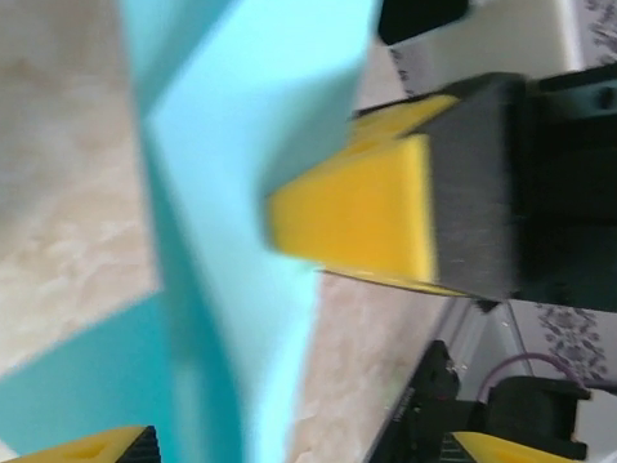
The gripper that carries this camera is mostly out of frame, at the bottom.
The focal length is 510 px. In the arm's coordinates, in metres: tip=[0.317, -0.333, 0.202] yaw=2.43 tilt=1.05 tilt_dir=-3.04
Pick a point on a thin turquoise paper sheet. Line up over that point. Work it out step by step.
Thin turquoise paper sheet: at (246, 45)
Spot straight below the gripper: (175, 439)
Offset right in the image ~ -0.008 m (measured parallel to the ground, though from here the point appears right of the landing spot)
Offset up in the image ~ 0.087 m
Image right, in the arm's axes = (cos(yaw), sin(yaw)) = (cos(2.43), sin(2.43)) = (-0.757, 0.653)
Image up, in the arm's axes = (-sin(yaw), cos(yaw)) = (-0.653, -0.757)
Move = offset right * image right + offset up * image up = -0.008 * (-0.757, 0.653) + 0.087 * (-0.653, -0.757) = (-0.051, -0.071) m
New position = tip + move = (0.317, -0.333) + (-0.051, -0.071) = (0.266, -0.404) m
Distance to move = sqrt((-0.051)**2 + (-0.071)**2) = 0.087 m
Lined up before the move (within 0.02 m)? 0.087 >= 0.02, so no
